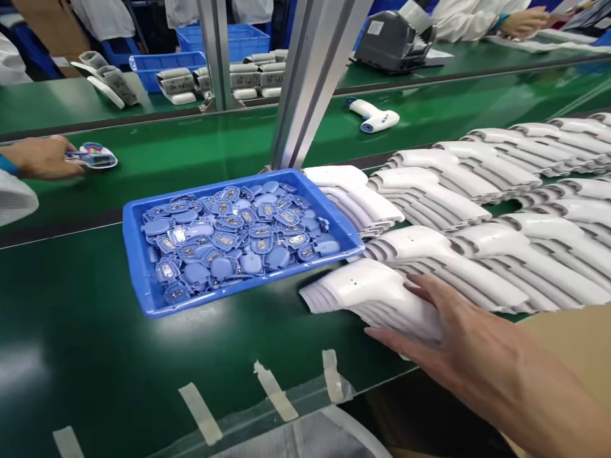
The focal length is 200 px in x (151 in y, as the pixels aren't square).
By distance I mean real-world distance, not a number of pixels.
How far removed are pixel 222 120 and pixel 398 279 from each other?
0.604 m

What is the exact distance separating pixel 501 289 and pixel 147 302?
361 millimetres

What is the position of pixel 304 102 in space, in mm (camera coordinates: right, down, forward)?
(-2, -172, 207)

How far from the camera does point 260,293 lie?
36.4 cm

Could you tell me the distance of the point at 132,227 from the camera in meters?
0.180

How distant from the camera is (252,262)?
216 mm

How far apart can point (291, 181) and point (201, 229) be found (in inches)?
6.62

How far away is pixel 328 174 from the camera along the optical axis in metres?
0.310

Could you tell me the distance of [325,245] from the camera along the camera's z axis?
0.830 feet

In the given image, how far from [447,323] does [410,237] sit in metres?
0.116

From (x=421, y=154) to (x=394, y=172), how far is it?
0.087 meters

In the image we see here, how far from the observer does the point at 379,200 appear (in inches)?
11.84

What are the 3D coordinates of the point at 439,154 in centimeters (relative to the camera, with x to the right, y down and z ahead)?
(20.4, -16.0, 39.1)

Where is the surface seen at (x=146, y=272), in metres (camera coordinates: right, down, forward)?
(-0.159, 0.061, 0.167)

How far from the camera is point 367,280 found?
234mm

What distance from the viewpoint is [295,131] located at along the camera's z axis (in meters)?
0.240

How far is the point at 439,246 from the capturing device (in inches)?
11.14

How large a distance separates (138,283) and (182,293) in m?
0.046
